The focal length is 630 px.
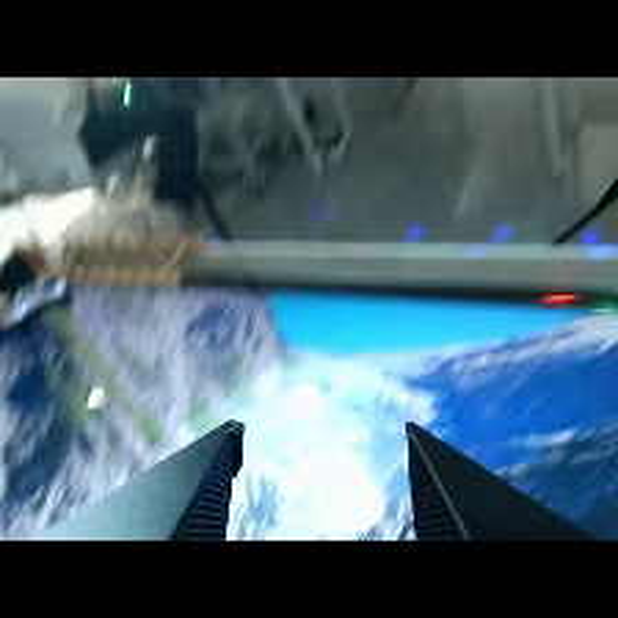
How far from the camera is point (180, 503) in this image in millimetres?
120

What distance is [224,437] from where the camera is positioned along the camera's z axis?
15.2 centimetres

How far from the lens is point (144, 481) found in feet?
0.42

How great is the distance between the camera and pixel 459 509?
12.1 centimetres

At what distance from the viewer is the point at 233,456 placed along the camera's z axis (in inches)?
6.17

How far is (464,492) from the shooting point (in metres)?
0.12

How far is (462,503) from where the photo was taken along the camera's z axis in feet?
0.40

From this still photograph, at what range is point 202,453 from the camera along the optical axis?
14.2 cm

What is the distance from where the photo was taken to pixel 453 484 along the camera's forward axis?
128 mm
